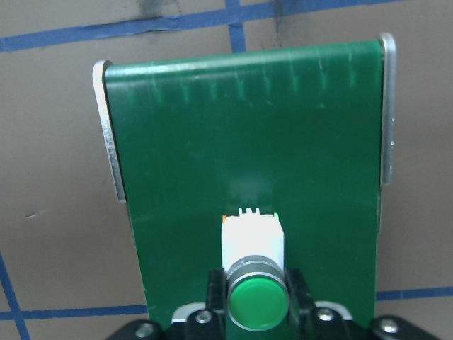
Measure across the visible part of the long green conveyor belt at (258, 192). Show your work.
Physical size: about 14.8 cm
Edge pixels: (127, 205), (379, 181)
Size in the image = sqrt((379 - 127)^2 + (205 - 181)^2) = 253 px
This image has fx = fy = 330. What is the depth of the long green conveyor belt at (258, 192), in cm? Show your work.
Distance = focal length * physical size / size in the image = 330 * 14.8 / 253 = 19.3 cm
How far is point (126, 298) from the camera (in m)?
0.30
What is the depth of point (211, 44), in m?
0.24
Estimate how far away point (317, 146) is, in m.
0.18
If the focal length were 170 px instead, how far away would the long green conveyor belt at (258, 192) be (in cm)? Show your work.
Distance = focal length * physical size / size in the image = 170 * 14.8 / 253 = 9.9 cm
